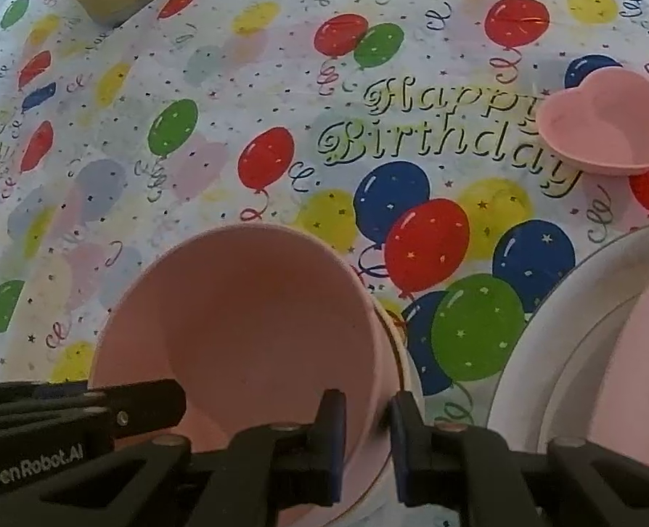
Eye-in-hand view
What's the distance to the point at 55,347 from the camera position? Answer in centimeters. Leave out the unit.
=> 34.4
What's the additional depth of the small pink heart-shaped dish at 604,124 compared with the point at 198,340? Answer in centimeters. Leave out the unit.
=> 7.0
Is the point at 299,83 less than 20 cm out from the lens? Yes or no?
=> no
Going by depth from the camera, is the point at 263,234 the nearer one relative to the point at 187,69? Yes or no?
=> yes
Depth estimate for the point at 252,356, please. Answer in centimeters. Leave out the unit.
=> 19.4
